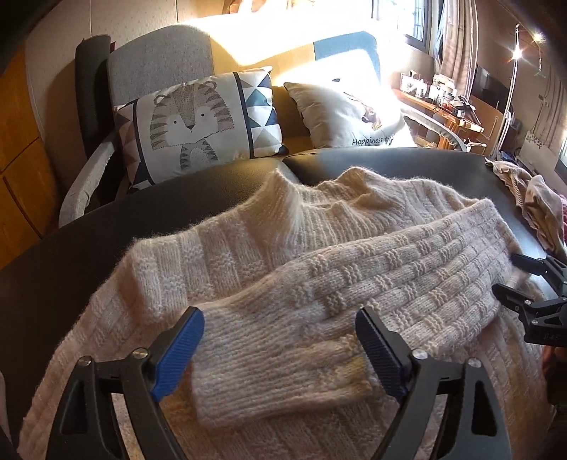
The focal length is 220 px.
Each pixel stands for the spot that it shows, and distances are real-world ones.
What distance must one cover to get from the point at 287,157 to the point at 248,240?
19.5 cm

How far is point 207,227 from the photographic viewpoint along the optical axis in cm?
17.4

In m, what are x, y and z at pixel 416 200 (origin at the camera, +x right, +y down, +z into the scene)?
(0.158, -0.054, 0.211)

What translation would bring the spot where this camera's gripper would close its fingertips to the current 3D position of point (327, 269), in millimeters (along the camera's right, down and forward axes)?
(32, -21, 9)

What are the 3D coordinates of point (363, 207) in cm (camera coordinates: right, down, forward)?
(8.3, -4.0, 19.9)

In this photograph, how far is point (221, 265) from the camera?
161 mm

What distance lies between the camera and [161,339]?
78mm

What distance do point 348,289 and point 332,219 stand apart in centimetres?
7.5

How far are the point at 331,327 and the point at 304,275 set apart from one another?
0.04 meters

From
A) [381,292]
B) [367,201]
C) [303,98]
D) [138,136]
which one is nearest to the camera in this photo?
[381,292]

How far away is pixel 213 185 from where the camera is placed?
26.3 cm

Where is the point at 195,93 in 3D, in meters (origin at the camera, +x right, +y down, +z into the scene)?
(-0.244, -0.454, 0.490)

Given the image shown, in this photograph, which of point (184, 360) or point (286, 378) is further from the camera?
point (286, 378)

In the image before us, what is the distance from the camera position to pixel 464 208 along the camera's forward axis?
0.675 feet

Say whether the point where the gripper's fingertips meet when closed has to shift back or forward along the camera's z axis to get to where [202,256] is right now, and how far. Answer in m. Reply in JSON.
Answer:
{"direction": "forward", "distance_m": 0.037}

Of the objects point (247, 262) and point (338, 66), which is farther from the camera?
point (338, 66)

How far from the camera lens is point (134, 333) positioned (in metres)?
0.12

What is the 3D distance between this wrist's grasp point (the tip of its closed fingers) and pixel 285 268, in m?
0.03

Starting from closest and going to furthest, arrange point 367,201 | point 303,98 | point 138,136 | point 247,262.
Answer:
point 247,262 < point 367,201 < point 138,136 < point 303,98

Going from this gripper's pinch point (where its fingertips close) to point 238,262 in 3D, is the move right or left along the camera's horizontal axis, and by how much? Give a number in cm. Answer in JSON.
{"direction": "left", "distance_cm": 3.0}

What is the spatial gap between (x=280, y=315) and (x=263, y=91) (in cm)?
68.4

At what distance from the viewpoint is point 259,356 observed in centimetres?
11.2

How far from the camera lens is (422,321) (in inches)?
4.53

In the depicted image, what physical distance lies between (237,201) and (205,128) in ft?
1.47

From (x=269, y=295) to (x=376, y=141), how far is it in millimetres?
790

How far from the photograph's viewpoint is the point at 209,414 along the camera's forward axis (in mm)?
92

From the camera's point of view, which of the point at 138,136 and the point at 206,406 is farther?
the point at 138,136
